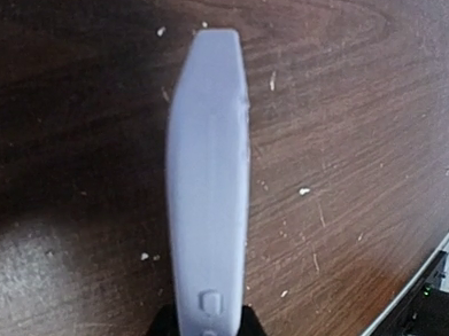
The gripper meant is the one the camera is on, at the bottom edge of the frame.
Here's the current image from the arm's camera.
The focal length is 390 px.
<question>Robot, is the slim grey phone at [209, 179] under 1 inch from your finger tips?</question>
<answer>No</answer>
